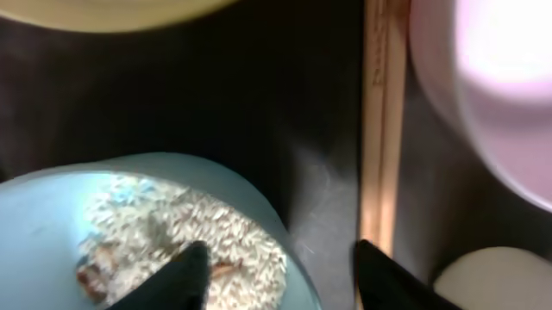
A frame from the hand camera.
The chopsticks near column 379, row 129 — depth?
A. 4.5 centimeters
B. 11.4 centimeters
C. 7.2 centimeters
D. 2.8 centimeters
B. 11.4 centimeters
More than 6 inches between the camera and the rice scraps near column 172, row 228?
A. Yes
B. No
B. No
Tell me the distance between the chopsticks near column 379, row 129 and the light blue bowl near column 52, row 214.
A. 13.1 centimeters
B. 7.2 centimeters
A. 13.1 centimeters
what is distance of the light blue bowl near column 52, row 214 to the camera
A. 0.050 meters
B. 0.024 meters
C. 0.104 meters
C. 0.104 meters
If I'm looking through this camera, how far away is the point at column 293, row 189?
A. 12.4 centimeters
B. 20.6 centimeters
A. 12.4 centimeters
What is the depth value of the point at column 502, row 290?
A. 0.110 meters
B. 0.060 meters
A. 0.110 meters
